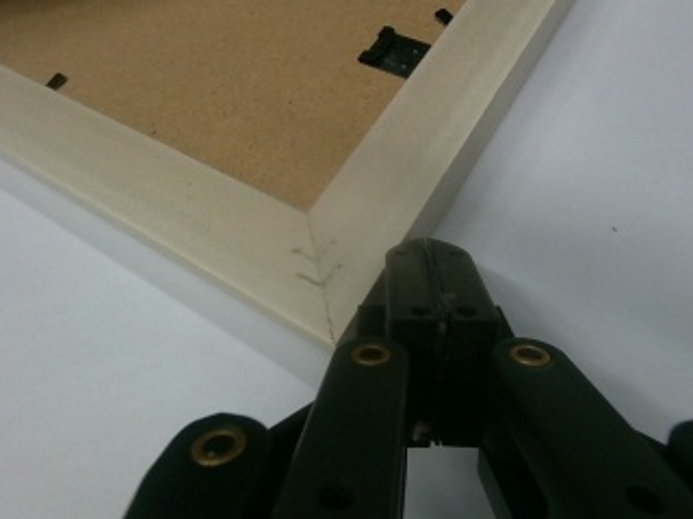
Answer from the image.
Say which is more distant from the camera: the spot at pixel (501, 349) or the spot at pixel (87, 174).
The spot at pixel (87, 174).

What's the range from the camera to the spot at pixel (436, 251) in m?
0.099 m.

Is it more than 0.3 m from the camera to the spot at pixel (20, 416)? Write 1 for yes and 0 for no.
0

